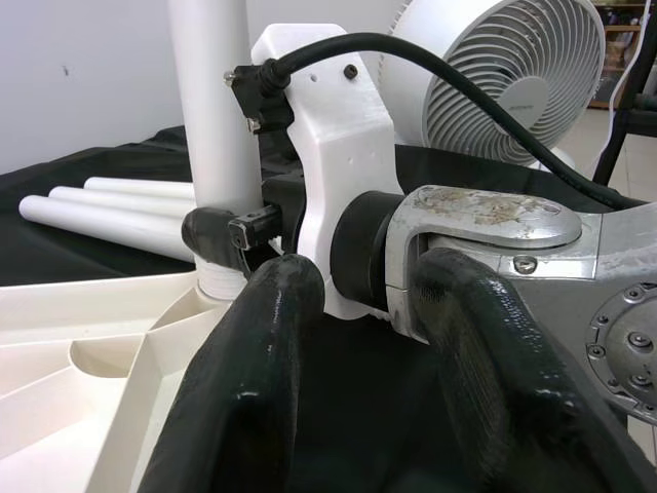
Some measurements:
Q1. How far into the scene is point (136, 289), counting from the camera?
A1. 0.261 m

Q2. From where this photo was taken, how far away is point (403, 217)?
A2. 0.151 m

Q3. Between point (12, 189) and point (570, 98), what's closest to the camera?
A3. point (12, 189)

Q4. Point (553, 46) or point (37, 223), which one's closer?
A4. point (37, 223)

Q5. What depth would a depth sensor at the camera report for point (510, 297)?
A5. 0.069 m

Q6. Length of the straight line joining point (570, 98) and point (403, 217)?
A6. 0.518 m

